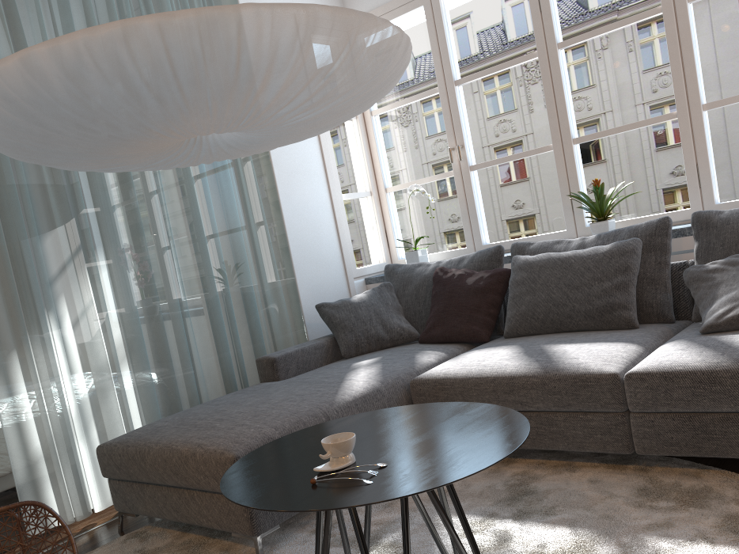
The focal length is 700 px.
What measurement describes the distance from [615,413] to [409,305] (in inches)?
65.9

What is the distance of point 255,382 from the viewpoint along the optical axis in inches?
154

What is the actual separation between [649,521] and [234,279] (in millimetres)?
2512

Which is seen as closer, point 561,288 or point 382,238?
point 561,288

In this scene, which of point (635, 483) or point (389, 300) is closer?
point (635, 483)

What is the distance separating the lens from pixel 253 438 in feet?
8.15

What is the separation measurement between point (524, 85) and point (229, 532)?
63.4 metres

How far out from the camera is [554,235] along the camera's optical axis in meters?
4.17

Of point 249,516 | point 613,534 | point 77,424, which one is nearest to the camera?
point 613,534

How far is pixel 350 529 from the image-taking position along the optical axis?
2.51 m

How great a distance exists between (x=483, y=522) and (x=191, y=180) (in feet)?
7.78

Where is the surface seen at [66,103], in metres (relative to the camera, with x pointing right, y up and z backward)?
(-0.78, 0.45, -1.84)

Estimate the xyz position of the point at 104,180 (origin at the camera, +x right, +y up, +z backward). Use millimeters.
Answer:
(-1267, 458, -3385)

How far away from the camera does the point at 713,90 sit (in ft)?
173

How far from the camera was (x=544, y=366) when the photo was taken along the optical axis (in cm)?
272

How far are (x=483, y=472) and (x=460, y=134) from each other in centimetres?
236

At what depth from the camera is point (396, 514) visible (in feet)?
8.44

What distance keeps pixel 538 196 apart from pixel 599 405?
6211cm

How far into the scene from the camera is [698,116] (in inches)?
142

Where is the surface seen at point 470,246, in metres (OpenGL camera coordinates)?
(0.65, 0.19, -4.54)

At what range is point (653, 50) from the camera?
5504cm

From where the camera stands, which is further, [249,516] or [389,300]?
[389,300]

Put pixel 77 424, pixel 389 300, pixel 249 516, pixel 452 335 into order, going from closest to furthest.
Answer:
pixel 249 516, pixel 77 424, pixel 452 335, pixel 389 300
